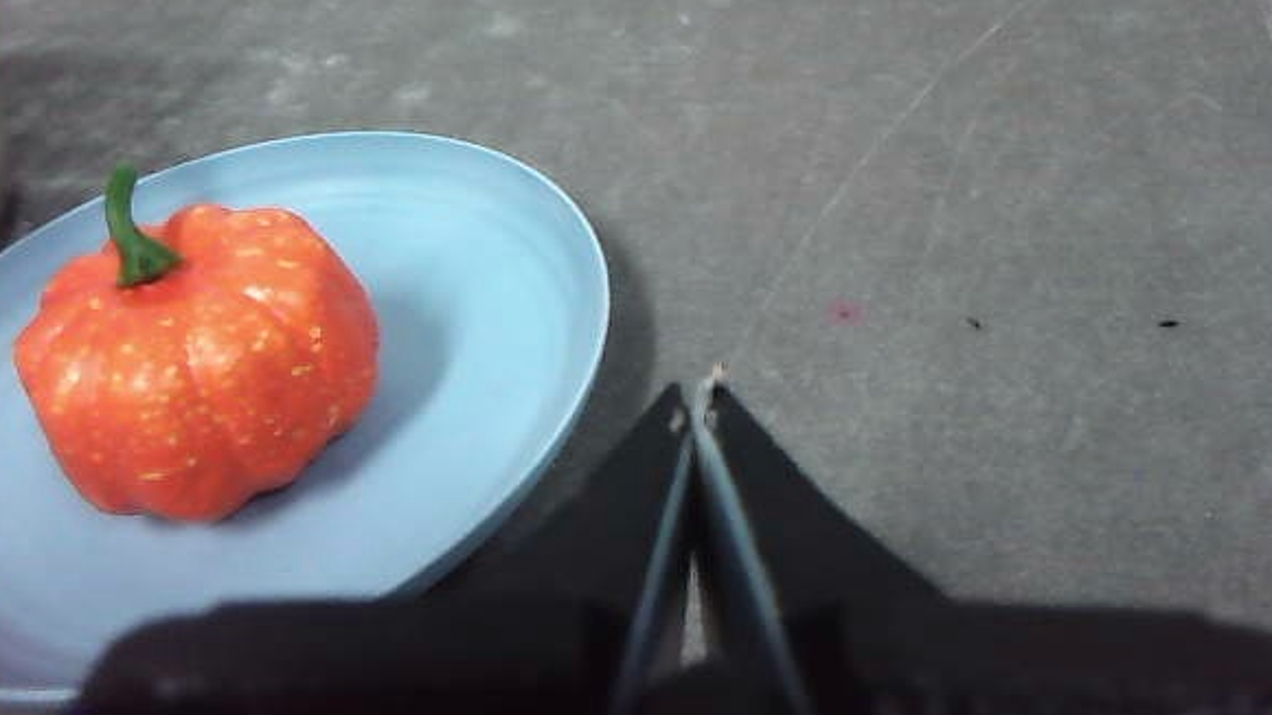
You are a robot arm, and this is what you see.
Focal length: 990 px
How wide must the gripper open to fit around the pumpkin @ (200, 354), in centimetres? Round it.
I'd estimate 8 cm.

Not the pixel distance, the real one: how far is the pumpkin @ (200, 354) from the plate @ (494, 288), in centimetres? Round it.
My estimate is 10 cm.

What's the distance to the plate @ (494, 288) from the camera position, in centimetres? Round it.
Somewhere near 31 cm.

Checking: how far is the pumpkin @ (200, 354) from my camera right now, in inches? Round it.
I'd say 9 in.

